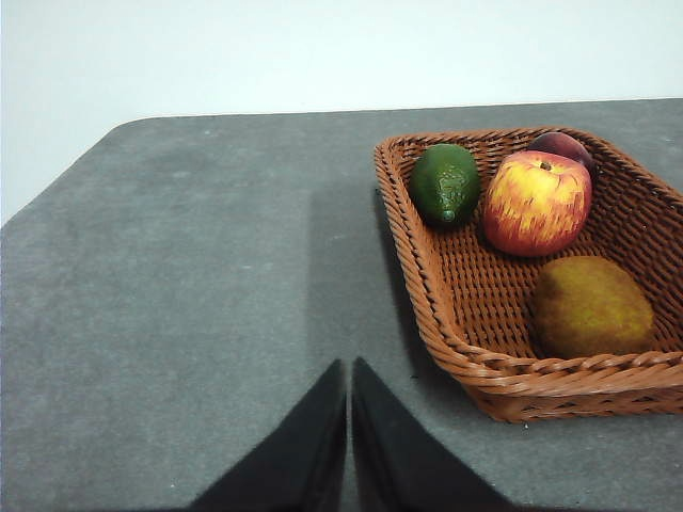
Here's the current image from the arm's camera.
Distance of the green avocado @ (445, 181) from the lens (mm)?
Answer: 361 mm
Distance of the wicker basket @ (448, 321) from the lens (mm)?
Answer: 219 mm
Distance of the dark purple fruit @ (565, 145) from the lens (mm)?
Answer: 370 mm
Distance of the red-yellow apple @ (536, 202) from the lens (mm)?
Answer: 314 mm
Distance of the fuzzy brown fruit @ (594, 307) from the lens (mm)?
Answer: 242 mm
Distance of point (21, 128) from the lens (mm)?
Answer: 680 mm
